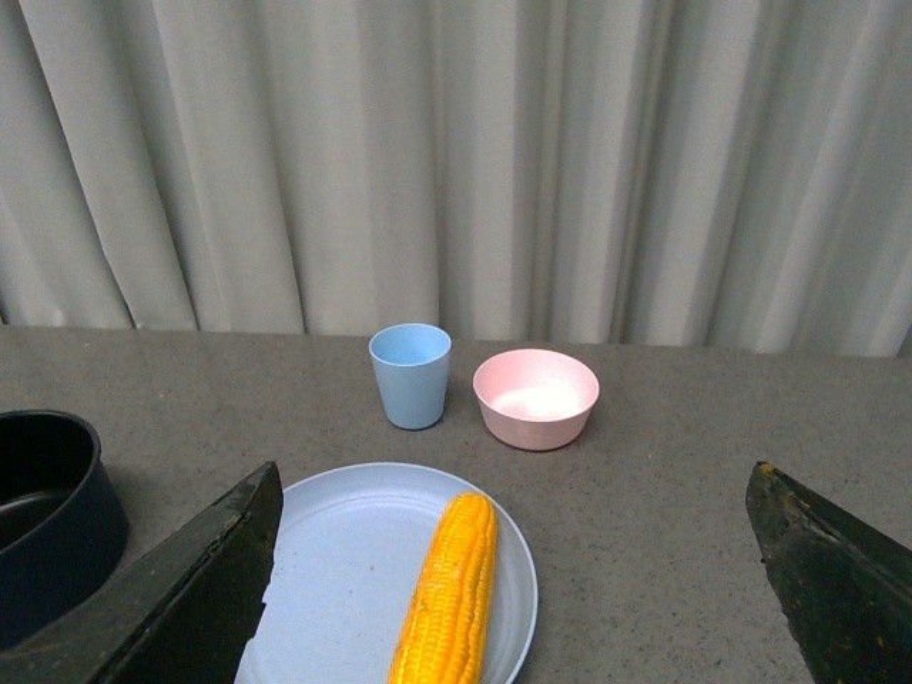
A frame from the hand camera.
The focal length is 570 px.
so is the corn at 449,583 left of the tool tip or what yes
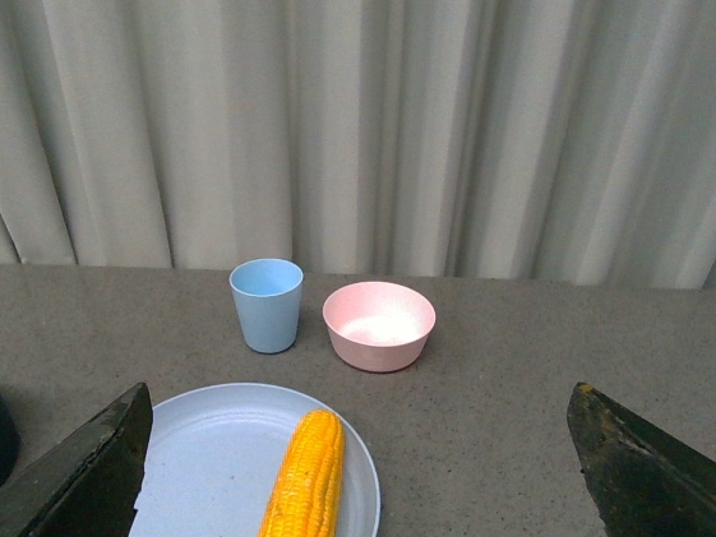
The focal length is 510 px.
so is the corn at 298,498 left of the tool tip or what yes
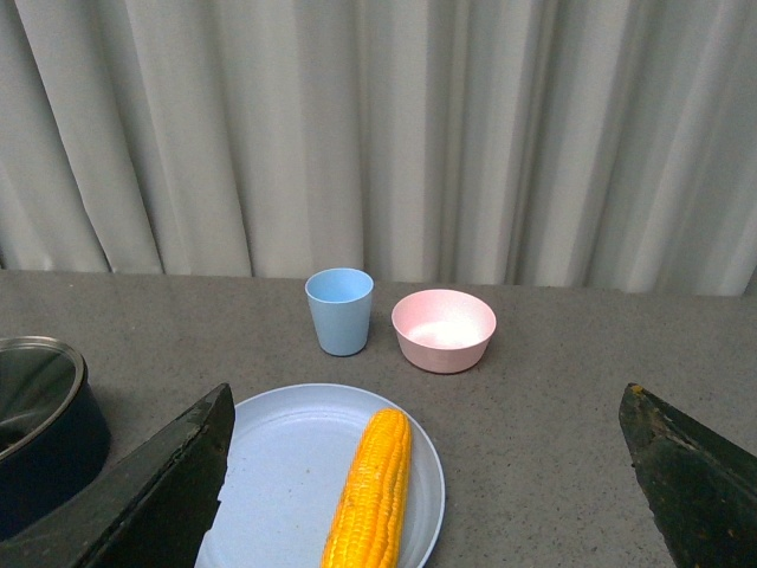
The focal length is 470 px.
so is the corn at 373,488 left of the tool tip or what yes
